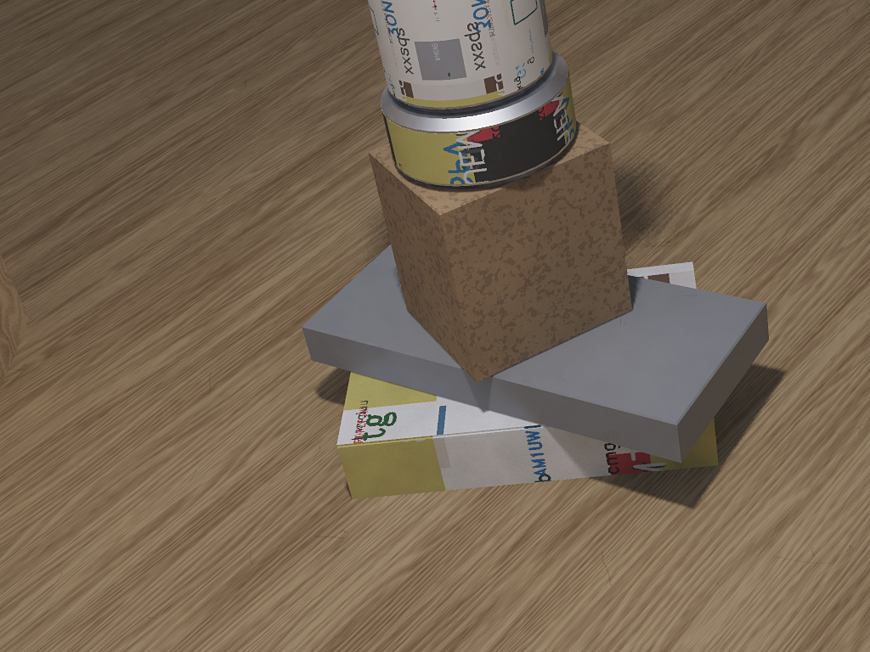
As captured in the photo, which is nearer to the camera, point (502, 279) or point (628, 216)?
point (502, 279)

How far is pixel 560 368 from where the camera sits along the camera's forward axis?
25.83 inches

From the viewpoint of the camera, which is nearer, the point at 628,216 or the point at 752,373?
the point at 752,373

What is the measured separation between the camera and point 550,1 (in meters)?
1.145

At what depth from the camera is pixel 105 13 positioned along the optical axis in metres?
1.316

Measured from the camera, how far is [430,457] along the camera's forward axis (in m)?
0.678

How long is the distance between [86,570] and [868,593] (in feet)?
1.205

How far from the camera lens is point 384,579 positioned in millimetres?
649

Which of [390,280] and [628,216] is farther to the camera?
[628,216]

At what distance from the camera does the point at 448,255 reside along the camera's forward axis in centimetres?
61.8

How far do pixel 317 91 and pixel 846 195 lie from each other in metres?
0.434

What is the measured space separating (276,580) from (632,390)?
189 millimetres

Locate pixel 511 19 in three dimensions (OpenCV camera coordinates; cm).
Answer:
(3.2, -12.6, 57.9)

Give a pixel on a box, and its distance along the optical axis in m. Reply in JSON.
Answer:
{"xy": [576, 382], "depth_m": 0.645}

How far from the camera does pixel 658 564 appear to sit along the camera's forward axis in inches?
24.59

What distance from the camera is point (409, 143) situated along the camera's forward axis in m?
0.613

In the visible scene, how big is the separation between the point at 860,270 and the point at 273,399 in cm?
32.9

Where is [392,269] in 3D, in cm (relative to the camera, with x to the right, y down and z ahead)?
(-2.2, -3.0, 75.2)
